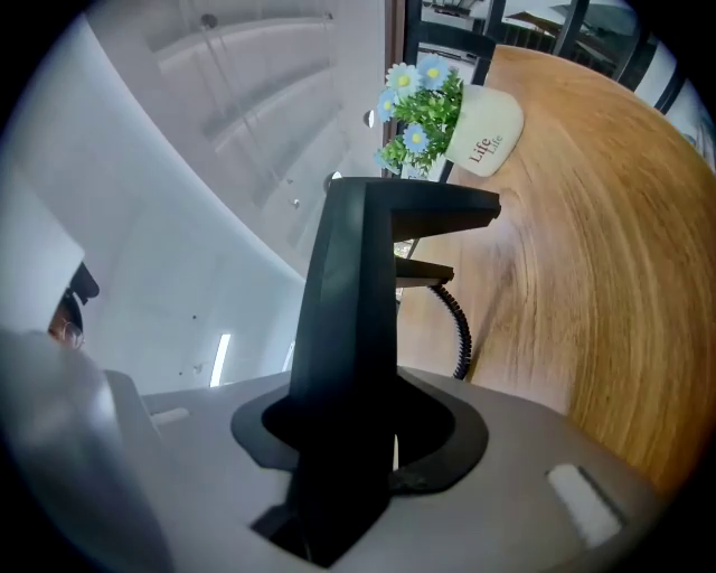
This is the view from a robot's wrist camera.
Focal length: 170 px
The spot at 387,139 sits 43.0 cm from the camera.
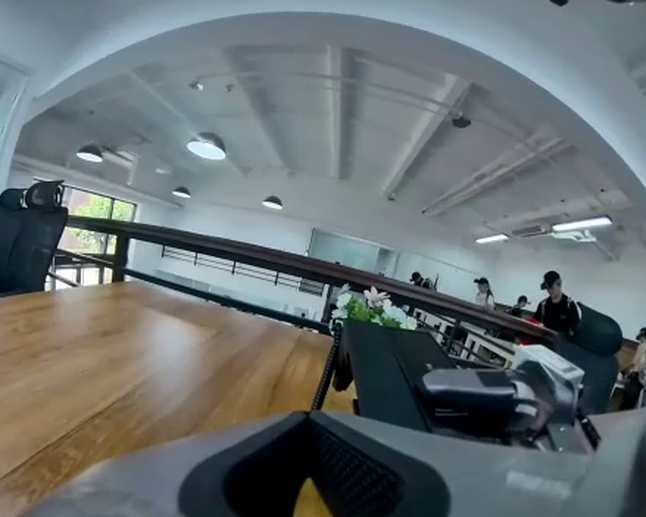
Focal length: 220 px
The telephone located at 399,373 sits 19.3 cm from the camera.
